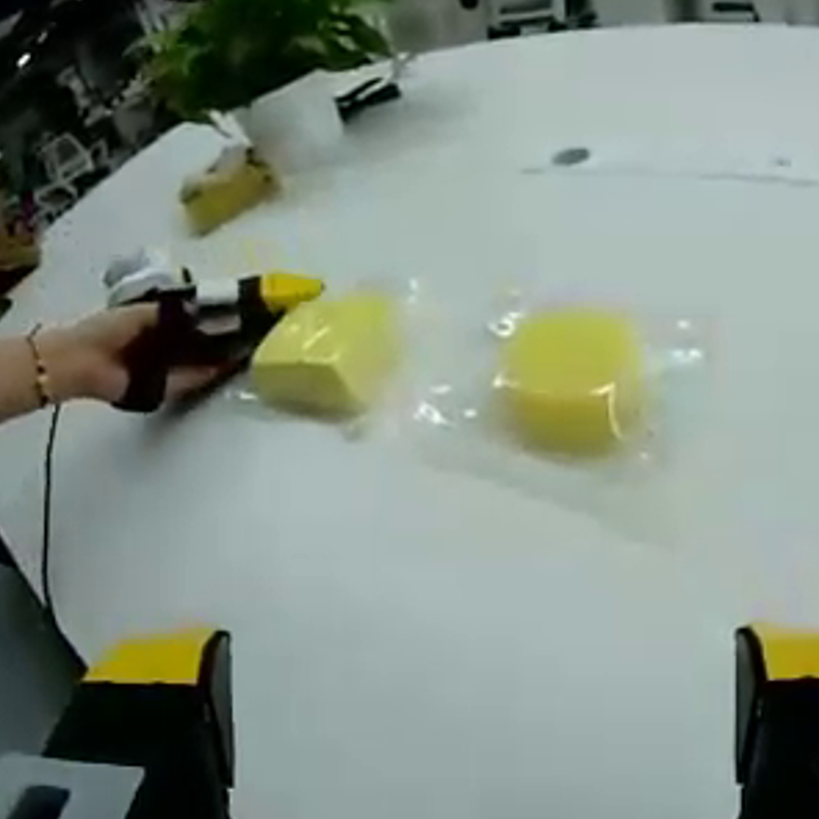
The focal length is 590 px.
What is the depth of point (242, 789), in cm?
21.6
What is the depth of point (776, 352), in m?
0.314
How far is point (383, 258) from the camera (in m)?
0.522
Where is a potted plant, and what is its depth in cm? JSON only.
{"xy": [250, 51], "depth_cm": 62.0}
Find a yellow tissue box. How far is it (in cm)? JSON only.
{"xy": [571, 388], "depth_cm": 29.0}
